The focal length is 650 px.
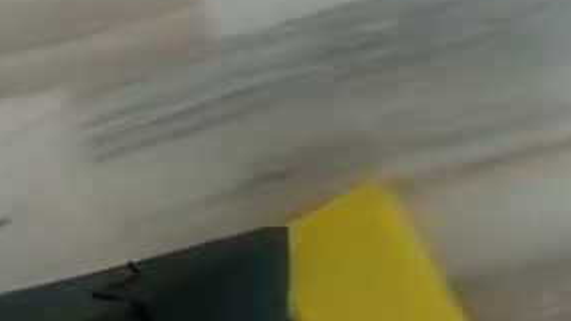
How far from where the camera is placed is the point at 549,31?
115 mm

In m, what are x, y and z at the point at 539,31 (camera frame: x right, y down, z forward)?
(0.047, -0.024, 0.115)

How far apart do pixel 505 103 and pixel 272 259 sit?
0.055 m

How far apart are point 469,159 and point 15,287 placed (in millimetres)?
92

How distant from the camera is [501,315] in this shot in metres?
0.130

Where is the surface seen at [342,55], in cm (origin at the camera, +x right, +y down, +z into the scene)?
(1.1, -1.9, 11.9)

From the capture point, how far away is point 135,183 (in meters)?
0.129

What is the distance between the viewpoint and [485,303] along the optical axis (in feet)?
0.424

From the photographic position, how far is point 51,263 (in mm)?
134

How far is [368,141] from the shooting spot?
12.3 centimetres

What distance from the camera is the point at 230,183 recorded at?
0.418ft

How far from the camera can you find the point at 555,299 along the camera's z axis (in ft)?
0.419

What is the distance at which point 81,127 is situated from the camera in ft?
0.416

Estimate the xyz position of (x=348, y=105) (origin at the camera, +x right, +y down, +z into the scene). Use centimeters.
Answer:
(1.2, -1.0, 12.2)

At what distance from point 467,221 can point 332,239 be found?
30 mm

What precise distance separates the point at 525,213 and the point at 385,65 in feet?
0.134

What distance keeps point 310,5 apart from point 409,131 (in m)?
0.030
